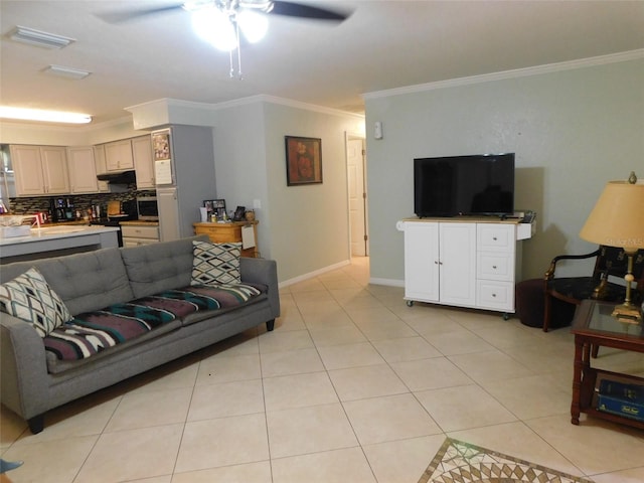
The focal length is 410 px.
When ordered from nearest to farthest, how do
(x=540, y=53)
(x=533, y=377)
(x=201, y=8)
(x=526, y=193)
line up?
1. (x=201, y=8)
2. (x=533, y=377)
3. (x=540, y=53)
4. (x=526, y=193)

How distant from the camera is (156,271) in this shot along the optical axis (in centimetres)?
347

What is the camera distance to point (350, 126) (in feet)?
20.7

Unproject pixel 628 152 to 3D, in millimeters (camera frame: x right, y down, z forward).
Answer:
(2780, -808, 3717)

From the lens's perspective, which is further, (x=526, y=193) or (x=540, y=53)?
(x=526, y=193)

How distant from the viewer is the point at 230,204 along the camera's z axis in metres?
5.39

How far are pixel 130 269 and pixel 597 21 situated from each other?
3901 millimetres

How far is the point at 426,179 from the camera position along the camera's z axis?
4.17 meters

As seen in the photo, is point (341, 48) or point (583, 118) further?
point (583, 118)

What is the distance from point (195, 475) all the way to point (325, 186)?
4.42m

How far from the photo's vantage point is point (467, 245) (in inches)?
153

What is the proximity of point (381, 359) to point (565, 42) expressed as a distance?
2.88 meters

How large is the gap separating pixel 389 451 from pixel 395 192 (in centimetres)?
335

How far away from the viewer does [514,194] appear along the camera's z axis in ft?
13.5

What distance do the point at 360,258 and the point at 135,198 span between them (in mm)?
3721

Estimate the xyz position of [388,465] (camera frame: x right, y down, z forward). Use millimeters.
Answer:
(321, 1072, 1962)

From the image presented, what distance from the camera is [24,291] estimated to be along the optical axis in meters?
2.50

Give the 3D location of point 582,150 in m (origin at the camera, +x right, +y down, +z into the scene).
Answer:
(2.47, -0.86, 3.88)

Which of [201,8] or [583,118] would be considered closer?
[201,8]

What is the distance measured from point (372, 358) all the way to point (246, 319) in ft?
3.67

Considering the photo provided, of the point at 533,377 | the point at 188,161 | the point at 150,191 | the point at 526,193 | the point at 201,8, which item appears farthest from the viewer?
the point at 150,191

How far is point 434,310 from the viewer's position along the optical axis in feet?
13.7

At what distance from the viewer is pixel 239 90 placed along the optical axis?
450 centimetres
